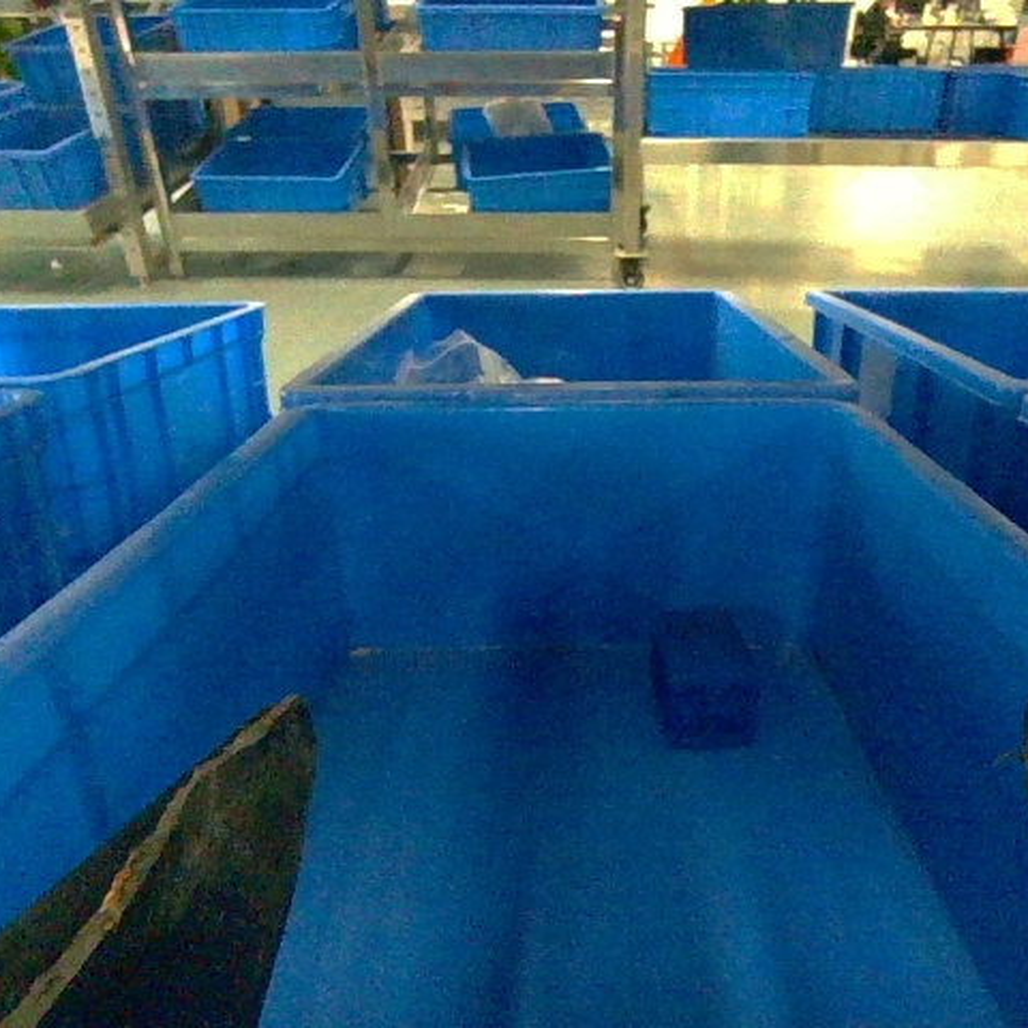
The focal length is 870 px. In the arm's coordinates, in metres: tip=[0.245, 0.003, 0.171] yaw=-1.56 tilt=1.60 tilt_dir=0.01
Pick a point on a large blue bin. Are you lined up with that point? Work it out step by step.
Large blue bin: at (206, 560)
Going straight down, the gripper lands: below the picture
Error right in the picture ≈ -0.158 m
Error up in the picture ≈ 0.218 m
Picture right, in the arm's axes = (cos(yaw), sin(yaw)) = (cos(-1.56), sin(-1.56)) = (0.011, -1.000)
Picture up, in the arm's axes = (-sin(yaw), cos(yaw)) = (1.000, 0.011)
Move = error right × picture right + error up × picture up = -0.158 × (0.011, -1.000) + 0.218 × (1.000, 0.011) = (0.216, 0.160) m
Target = tip + move = (0.245, 0.003) + (0.216, 0.160) = (0.461, 0.163) m
Distance to move = √(0.216² + 0.160²) = 0.269 m
Lined up (within 0.02 m)? 0.269 ≥ 0.02, so no
